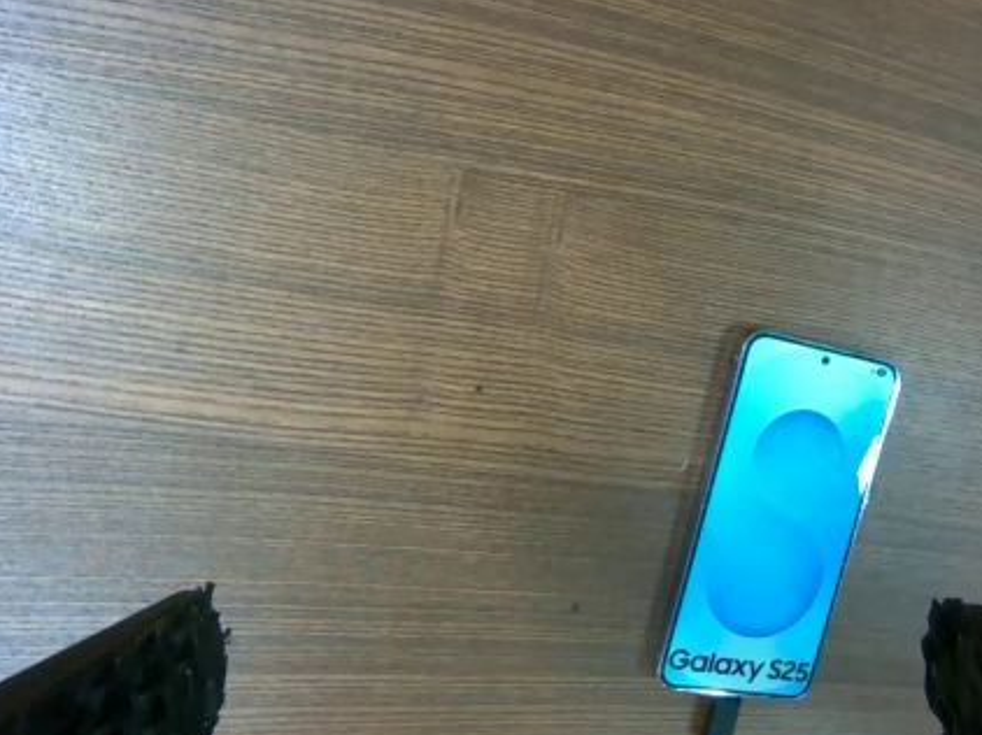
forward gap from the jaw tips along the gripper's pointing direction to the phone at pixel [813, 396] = 18.9 centimeters
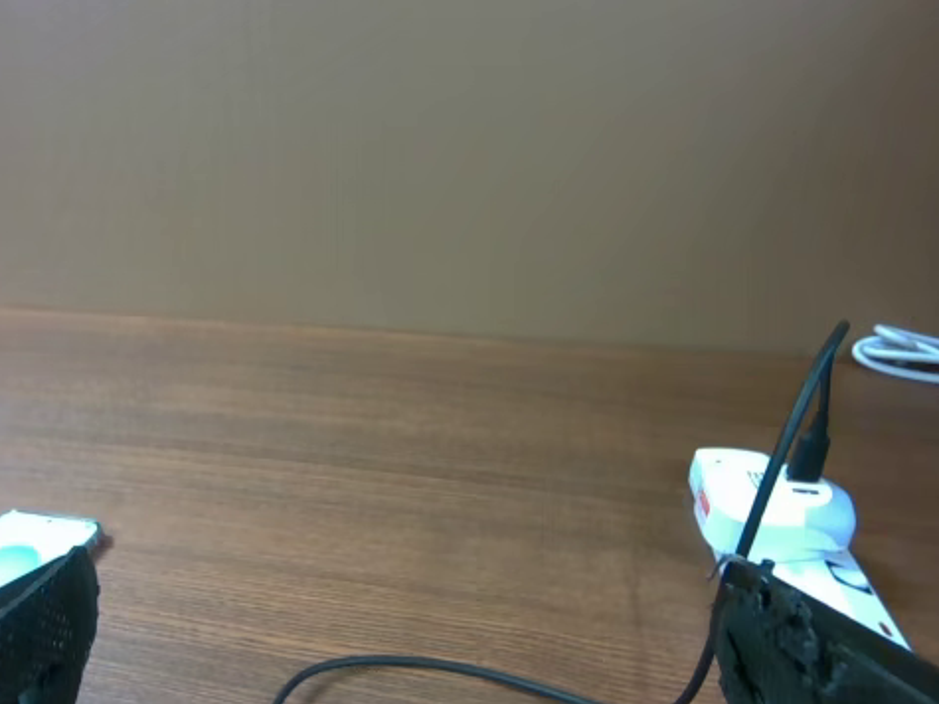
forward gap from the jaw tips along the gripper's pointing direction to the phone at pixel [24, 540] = 21.0 centimeters
